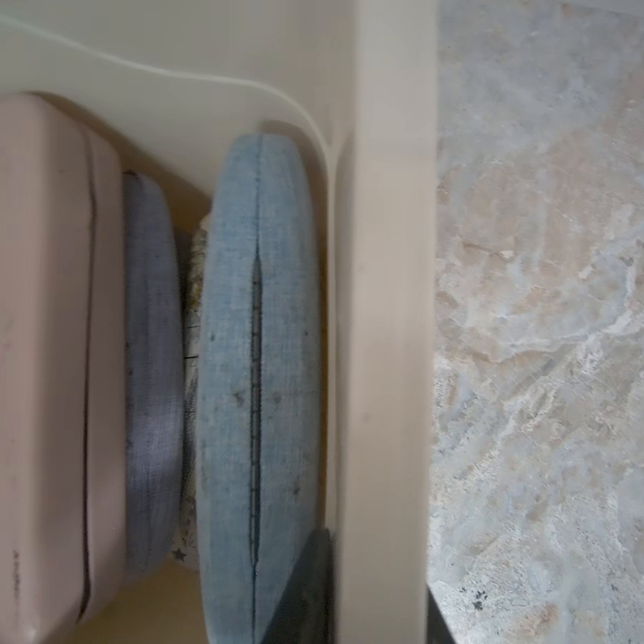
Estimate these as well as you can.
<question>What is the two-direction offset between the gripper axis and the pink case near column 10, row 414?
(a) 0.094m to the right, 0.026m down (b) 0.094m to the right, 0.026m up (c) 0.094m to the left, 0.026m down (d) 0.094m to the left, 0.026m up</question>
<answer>d</answer>
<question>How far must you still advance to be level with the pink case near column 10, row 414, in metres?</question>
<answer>0.017m</answer>
